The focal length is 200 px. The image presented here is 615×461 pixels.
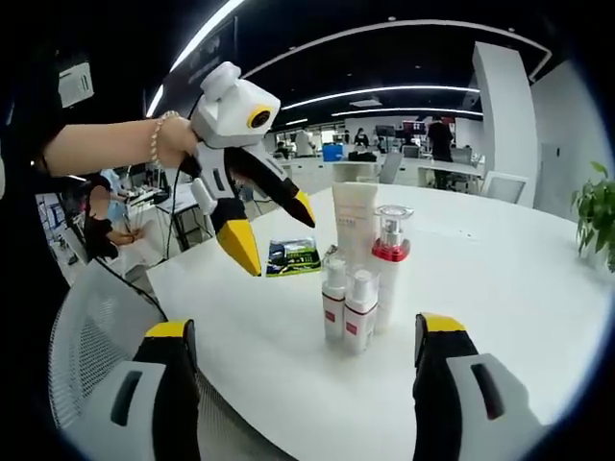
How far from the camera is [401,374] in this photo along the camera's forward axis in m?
0.17

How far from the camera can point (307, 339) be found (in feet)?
0.82

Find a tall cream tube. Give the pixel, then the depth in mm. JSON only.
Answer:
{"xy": [354, 216], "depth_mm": 233}

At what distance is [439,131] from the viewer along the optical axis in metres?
2.94

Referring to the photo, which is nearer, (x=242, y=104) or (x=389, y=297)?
(x=242, y=104)

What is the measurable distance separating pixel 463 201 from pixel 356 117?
18.639 feet

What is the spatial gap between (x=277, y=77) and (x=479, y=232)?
177.23 inches

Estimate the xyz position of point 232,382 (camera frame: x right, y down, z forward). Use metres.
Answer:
(-0.090, 0.188, 0.187)

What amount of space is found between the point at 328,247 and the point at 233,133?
0.37 m

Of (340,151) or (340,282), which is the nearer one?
(340,282)

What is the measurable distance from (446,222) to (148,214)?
205.5 centimetres

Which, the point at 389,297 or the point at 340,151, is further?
the point at 340,151

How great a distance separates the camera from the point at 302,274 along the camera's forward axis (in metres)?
0.40

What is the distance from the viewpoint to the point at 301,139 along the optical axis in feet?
15.19

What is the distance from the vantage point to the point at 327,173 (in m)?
2.78

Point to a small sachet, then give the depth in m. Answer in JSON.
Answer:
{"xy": [293, 254], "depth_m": 0.469}

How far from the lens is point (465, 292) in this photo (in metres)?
0.26

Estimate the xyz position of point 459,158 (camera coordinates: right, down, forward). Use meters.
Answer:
(2.938, -1.364, 2.852)

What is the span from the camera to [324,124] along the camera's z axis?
536.6 centimetres
